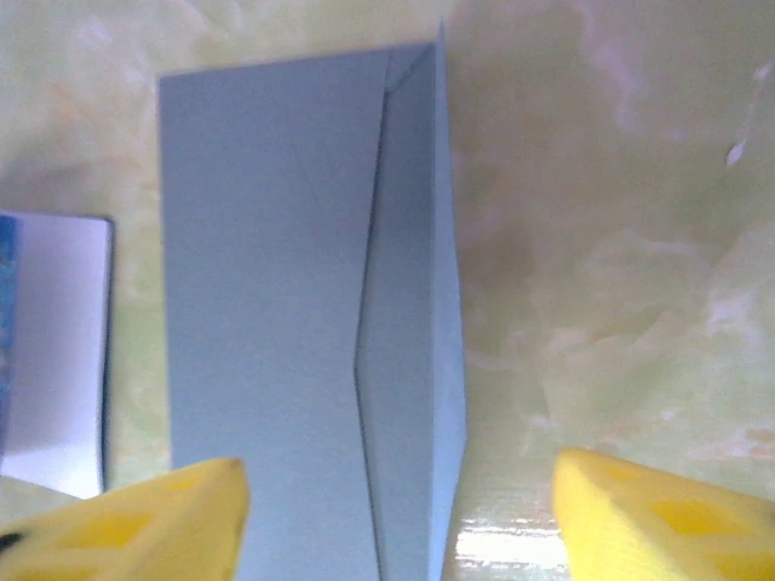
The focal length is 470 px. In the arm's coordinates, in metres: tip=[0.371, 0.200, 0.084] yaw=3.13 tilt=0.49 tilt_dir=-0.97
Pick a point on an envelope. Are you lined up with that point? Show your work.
Envelope: at (316, 335)
Going straight down, the gripper lands at: (460, 389)
Offset right in the image ~ -0.052 m
Offset up in the image ~ 0.018 m
Image right, in the arm's axes = (cos(yaw), sin(yaw)) = (cos(3.13), sin(3.13)) = (-1.000, 0.012)
Image up, in the arm's axes = (-sin(yaw), cos(yaw)) = (-0.012, -1.000)
Move = offset right * image right + offset up * image up = -0.052 * (-1.000, 0.012) + 0.018 * (-0.012, -1.000) = (0.052, -0.019) m
Target = tip + move = (0.371, 0.200) + (0.052, -0.019) = (0.423, 0.181) m
Length of the move = sqrt(0.052**2 + (-0.019)**2) = 0.055 m
Lined up (within 0.02 m)? 0.055 >= 0.02, so no
